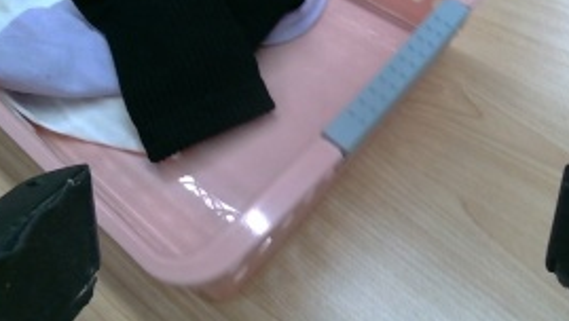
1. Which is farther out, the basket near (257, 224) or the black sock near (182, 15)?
The black sock
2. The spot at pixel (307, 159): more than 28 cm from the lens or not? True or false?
False
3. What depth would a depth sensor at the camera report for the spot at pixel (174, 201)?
23.1 cm
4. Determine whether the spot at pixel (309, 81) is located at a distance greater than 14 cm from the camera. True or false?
True
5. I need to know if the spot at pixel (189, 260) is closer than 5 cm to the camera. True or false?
False
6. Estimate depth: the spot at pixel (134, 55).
25.2 cm
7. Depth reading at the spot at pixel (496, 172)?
23.1 cm
